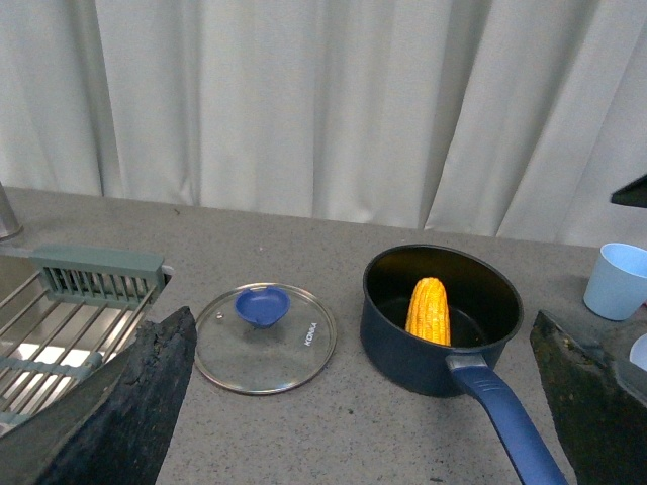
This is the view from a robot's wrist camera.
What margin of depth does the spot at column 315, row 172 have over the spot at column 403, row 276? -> The spot at column 315, row 172 is farther by 6.6 inches.
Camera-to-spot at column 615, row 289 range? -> Somewhere near 20.4 inches.
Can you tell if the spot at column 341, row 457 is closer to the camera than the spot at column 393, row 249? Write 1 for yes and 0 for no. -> 1
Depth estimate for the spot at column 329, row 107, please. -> I'd estimate 24.8 inches.
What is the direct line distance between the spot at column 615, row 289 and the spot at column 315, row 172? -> They're about 18.3 inches apart.
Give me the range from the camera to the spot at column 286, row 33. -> 21.9 inches.
